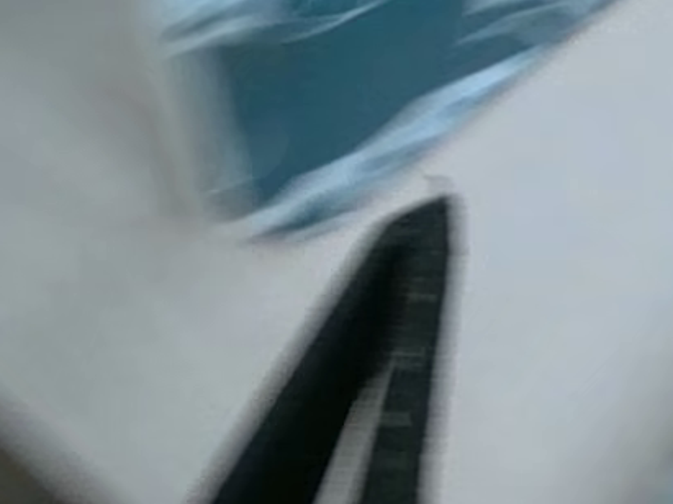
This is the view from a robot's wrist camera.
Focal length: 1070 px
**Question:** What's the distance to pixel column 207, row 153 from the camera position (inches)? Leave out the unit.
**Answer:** 9.2

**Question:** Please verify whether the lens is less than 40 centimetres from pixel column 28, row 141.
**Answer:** Yes.

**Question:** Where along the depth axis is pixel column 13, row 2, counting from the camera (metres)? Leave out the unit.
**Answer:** 0.295

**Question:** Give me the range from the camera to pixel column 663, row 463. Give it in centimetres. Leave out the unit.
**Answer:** 25.3

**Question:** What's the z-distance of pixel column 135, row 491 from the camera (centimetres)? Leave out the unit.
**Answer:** 23.1

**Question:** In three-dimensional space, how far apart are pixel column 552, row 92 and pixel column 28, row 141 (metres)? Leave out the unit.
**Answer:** 0.134

